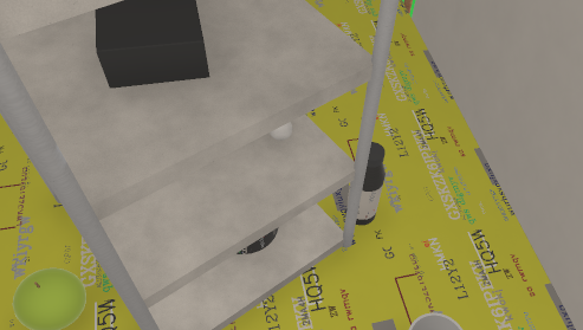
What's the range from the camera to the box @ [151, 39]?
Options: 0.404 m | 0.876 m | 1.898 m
0.404 m
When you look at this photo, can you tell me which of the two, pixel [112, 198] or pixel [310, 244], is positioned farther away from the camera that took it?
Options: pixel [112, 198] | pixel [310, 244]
pixel [310, 244]
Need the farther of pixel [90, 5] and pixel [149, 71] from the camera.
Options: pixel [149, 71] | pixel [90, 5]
pixel [149, 71]
